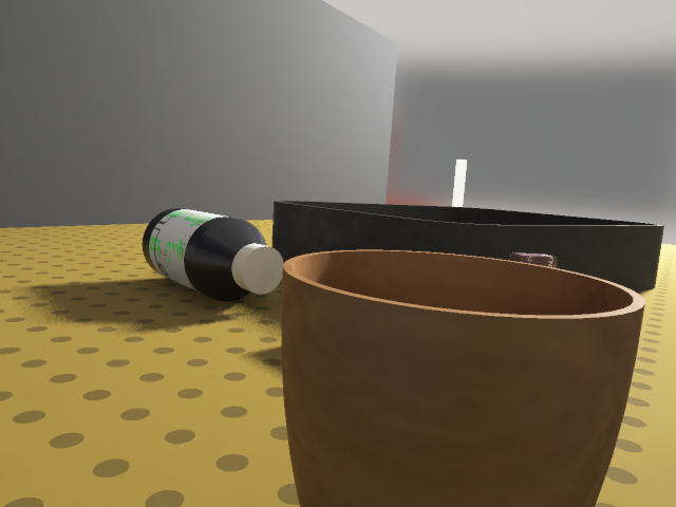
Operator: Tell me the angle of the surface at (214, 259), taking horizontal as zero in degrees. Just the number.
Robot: 81
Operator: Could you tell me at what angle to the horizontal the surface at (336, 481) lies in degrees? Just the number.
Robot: 81
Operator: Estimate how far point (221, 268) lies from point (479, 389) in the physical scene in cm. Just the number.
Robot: 26
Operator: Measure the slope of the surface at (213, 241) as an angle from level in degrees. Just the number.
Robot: 57
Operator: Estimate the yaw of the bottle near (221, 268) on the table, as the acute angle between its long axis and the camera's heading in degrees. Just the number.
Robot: 41
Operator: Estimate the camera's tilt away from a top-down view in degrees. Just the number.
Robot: 82
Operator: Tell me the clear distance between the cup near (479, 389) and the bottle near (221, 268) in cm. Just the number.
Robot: 18
